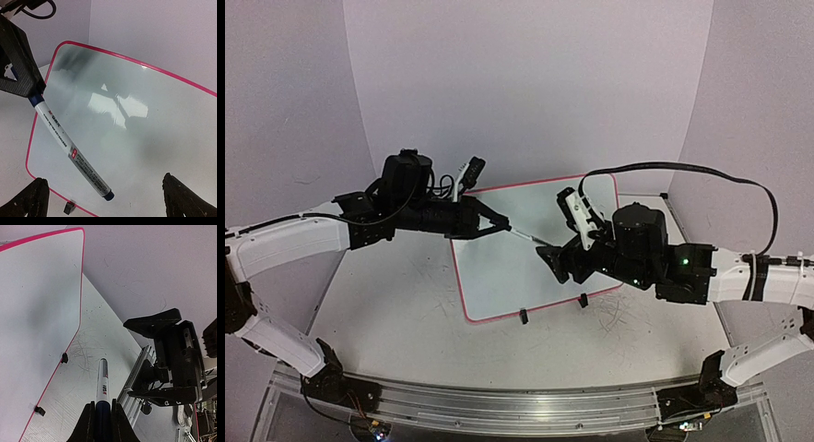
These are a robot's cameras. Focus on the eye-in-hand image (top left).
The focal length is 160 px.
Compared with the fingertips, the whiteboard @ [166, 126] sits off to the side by 9.0 centimeters to the right.
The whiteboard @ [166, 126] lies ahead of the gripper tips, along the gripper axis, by 12.1 centimeters.
